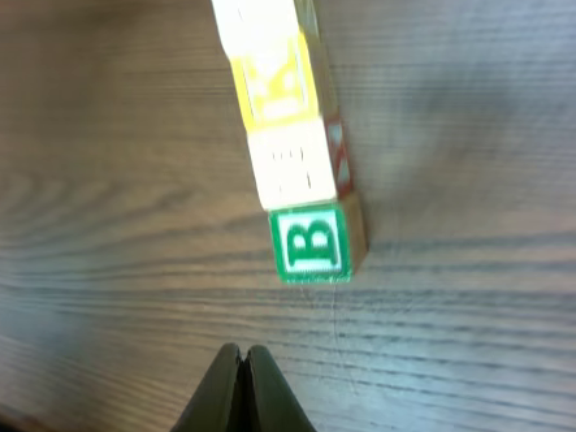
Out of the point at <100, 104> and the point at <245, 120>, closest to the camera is the point at <245, 120>.
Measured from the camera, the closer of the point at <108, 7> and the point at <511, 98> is the point at <511, 98>.
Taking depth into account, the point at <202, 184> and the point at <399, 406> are 14.1 centimeters apart.
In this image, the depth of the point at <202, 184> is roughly 21.1 centimeters.
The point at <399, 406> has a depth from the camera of 20.0 centimeters.
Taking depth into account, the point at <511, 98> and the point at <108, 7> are 19.1 centimeters apart.
